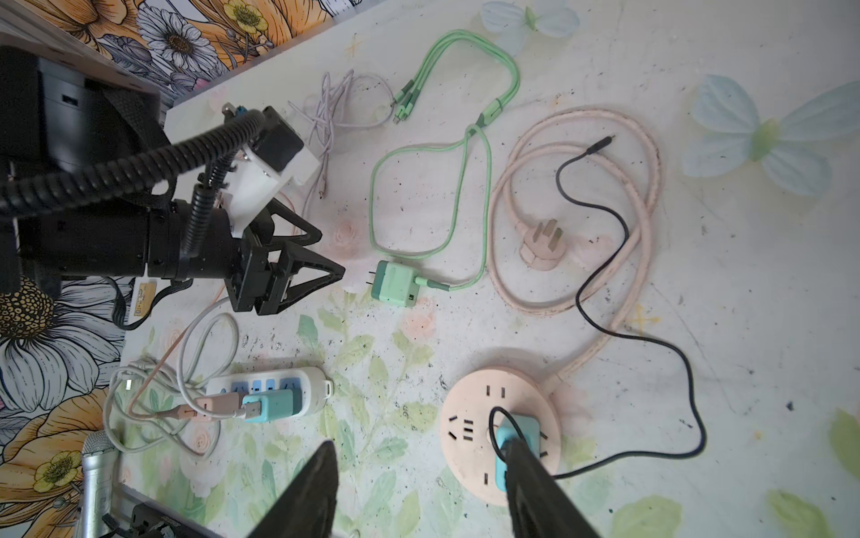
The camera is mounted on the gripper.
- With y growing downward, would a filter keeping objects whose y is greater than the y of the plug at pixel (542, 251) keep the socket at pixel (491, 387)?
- Yes
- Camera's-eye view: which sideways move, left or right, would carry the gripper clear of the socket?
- Left
